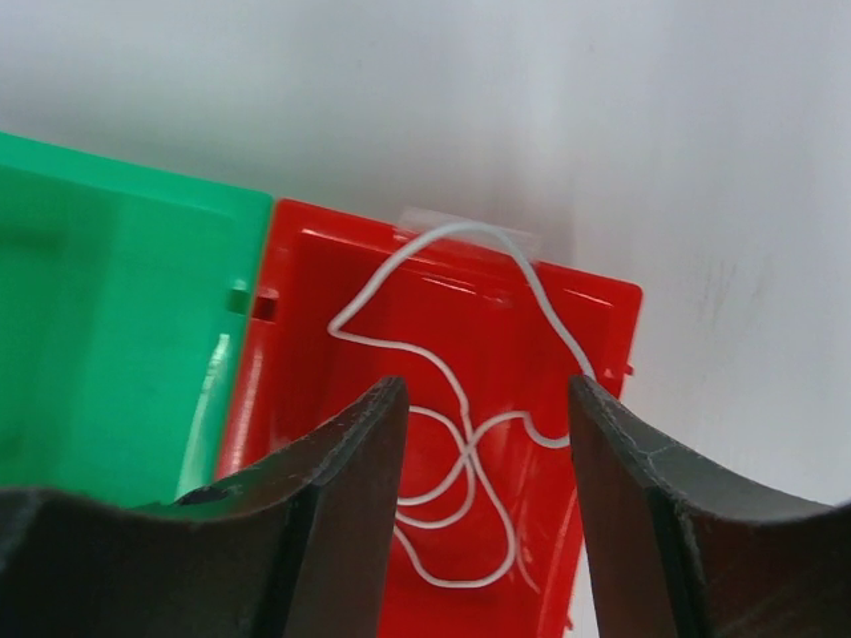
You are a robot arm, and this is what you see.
(1) What's the sideways correction so the jaws line up with the green bin near x=96, y=251, in centimeters?
Solution: 16.9 to the left
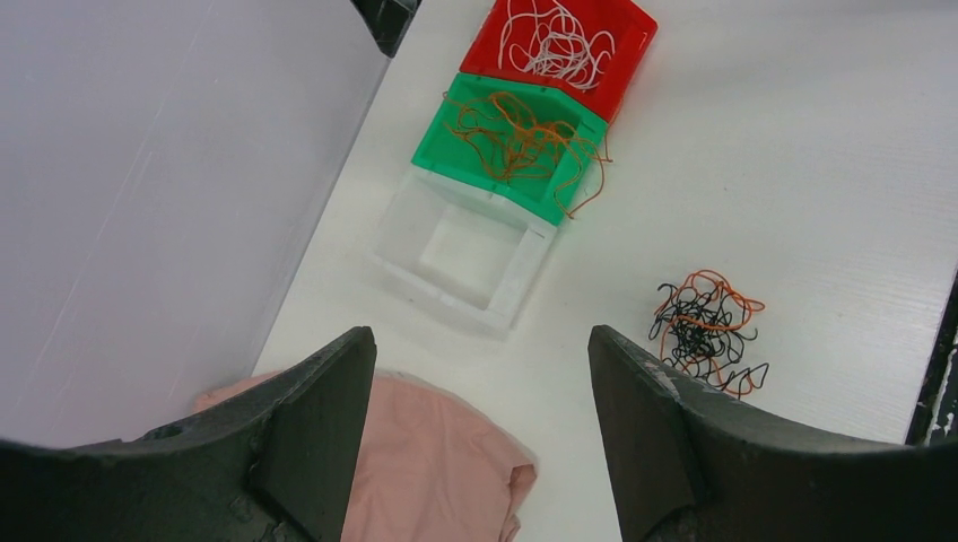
(2) What's the sideways correction so the jaws line up with the translucent white plastic bin near x=460, y=243, in centimeters?
Solution: 2.8 to the left
